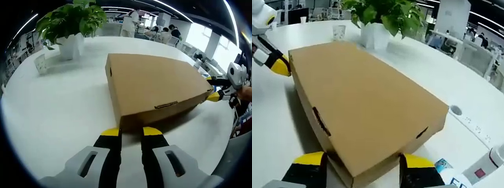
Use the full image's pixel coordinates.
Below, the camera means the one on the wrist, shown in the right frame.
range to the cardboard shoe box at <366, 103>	139 millimeters
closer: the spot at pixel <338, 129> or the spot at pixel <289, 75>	the spot at pixel <338, 129>
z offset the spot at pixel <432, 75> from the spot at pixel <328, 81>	316 millimeters
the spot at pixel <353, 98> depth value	142 millimeters
